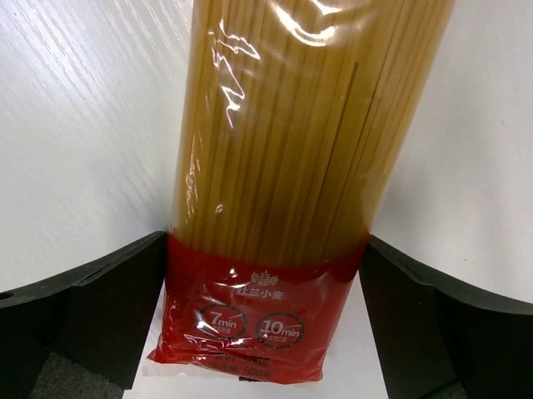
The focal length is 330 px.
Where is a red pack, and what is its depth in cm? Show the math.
Location: (241, 319)
Opposite edges: (166, 290), (339, 318)
Size in pixels = sqrt((339 - 166)^2 + (318 - 290)^2) = 175 px
Physical size: about 7.6 cm
Distance = focal length * physical size / size in pixels = 330 * 7.6 / 175 = 14.3 cm
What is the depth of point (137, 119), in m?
0.127
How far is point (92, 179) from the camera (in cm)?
13.6
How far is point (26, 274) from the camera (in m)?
0.154
